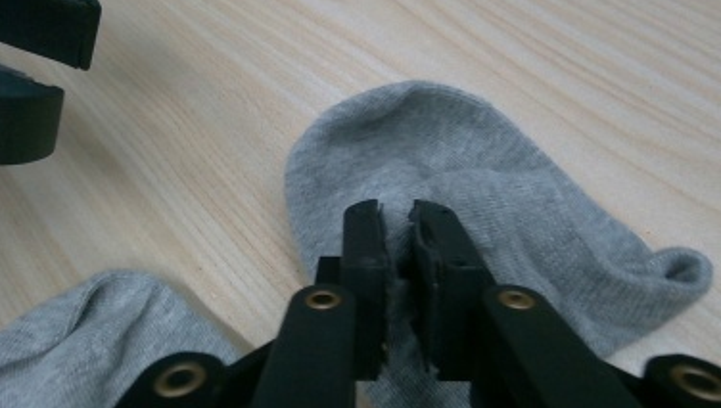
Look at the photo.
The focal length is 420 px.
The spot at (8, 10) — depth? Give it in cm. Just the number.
10.2

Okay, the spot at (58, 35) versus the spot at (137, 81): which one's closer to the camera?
spot at (58, 35)

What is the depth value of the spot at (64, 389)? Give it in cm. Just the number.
9.7

